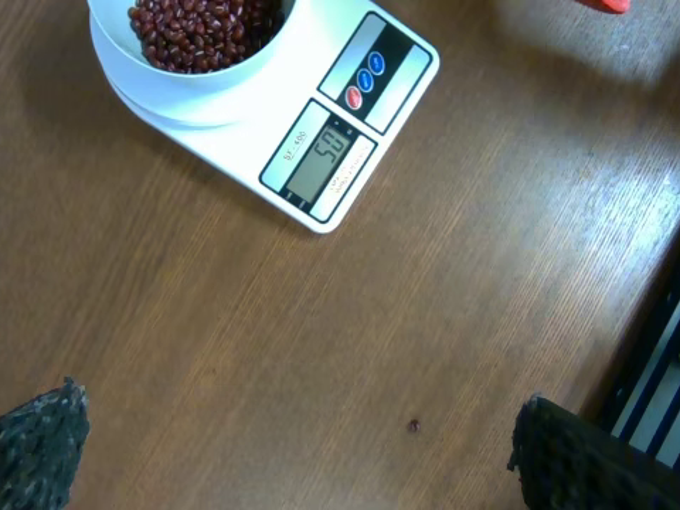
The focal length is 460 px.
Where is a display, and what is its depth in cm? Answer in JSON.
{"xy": [327, 150], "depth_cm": 31.2}
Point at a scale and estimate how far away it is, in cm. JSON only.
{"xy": [296, 128], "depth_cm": 31.0}
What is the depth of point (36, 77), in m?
0.33
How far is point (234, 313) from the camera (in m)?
0.32
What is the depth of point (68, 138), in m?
0.33
